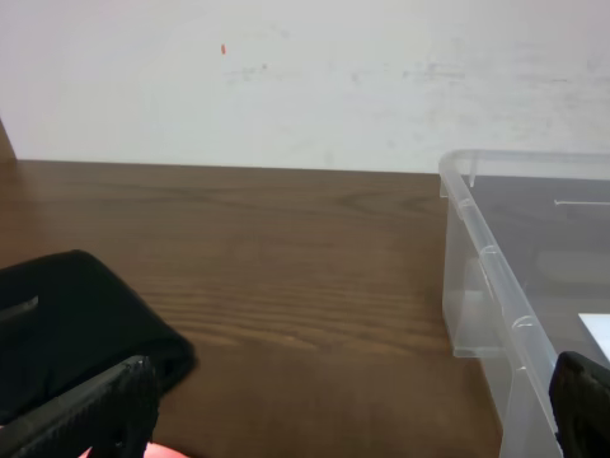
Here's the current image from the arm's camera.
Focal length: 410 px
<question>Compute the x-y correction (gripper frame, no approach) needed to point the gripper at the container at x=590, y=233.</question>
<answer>right: 215 mm, down: 89 mm</answer>
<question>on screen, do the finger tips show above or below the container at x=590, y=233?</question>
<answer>below</answer>
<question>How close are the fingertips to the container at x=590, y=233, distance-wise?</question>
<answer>344 mm</answer>
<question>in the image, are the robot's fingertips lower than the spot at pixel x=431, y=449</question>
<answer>no</answer>
